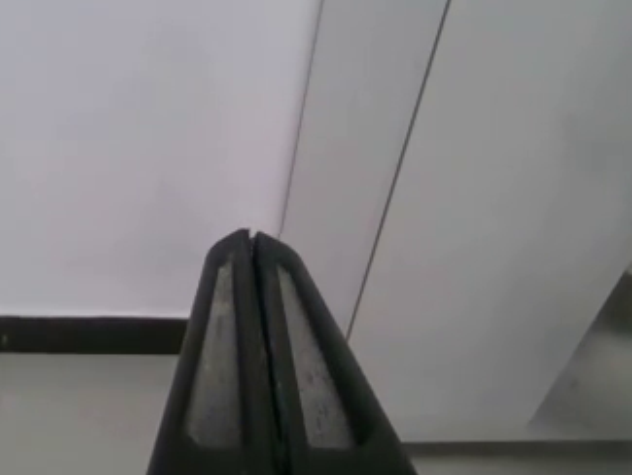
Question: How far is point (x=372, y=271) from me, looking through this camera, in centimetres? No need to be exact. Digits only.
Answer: 59

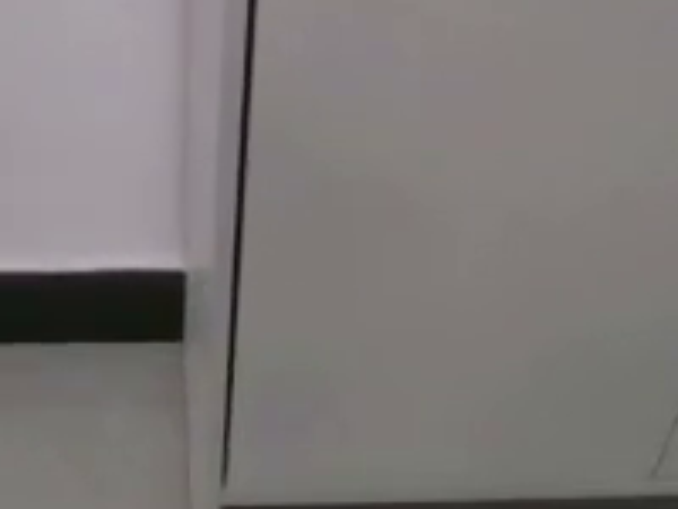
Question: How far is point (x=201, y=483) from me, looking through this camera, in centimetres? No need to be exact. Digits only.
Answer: 65

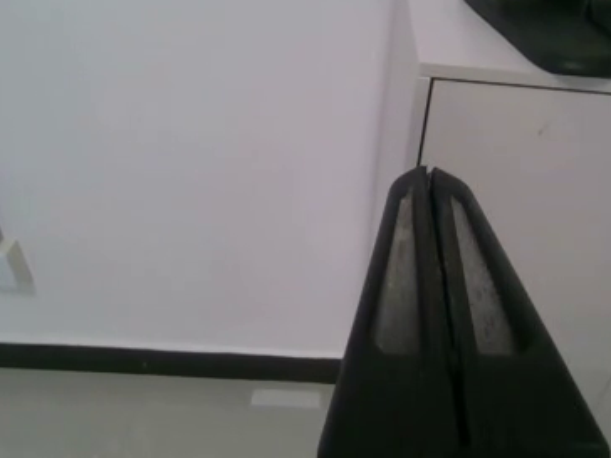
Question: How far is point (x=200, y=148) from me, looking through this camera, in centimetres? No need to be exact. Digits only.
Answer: 76

